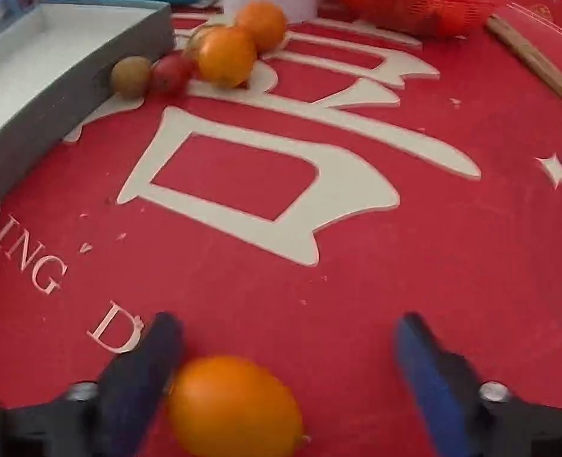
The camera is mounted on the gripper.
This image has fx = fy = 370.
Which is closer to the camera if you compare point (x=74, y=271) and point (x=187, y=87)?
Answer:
Point (x=74, y=271)
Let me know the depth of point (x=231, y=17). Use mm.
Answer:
256 mm
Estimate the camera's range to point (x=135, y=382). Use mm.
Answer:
80 mm
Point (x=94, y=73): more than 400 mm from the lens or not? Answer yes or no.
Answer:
No
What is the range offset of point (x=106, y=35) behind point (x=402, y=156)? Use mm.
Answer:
88 mm
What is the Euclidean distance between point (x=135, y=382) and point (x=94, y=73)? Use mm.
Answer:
183 mm
